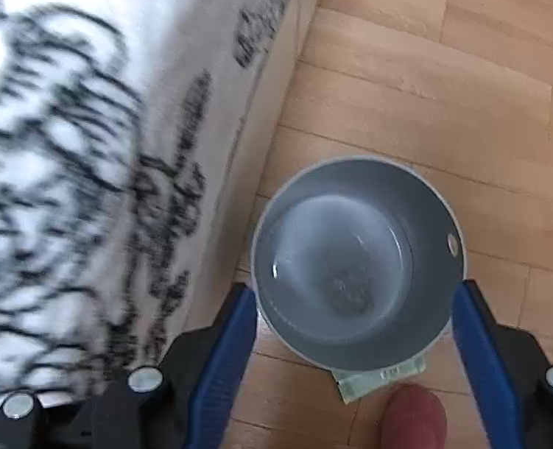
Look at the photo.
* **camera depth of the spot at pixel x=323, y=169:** 490 mm.
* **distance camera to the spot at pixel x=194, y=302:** 350 mm.
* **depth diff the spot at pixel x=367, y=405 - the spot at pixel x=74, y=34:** 593 mm.
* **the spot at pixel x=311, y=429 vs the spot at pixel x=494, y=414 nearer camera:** The spot at pixel x=494, y=414.
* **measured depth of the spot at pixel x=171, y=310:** 252 mm.
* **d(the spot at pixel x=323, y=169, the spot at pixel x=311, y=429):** 455 mm.
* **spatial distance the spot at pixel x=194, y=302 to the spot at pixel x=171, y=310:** 98 mm.
